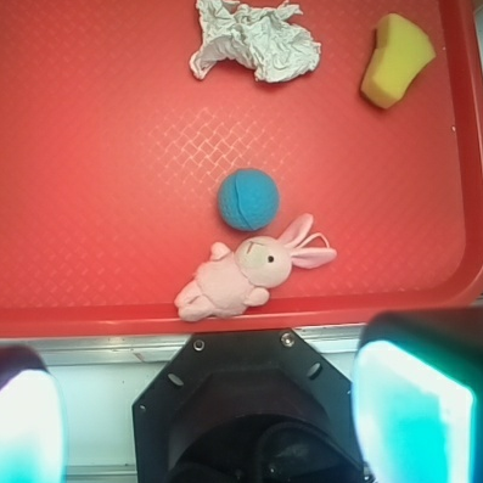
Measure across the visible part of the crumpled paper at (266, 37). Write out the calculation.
Physical span ≈ 8.2 cm
Edges: (202, 32), (316, 42)
Span in pixels = √((316 − 202)² + (42 − 32)²) = 114 px
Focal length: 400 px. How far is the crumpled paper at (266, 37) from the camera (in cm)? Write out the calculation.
Depth = focal length × physical span ÷ span in pixels = 400 × 8.2 ÷ 114 = 28.8 cm
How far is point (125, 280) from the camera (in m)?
0.280
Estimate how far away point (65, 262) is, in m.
0.280
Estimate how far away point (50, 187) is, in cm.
28.3
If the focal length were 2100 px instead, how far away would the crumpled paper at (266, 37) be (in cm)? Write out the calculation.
Depth = focal length × physical span ÷ span in pixels = 2100 × 8.2 ÷ 114 = 151.1 cm
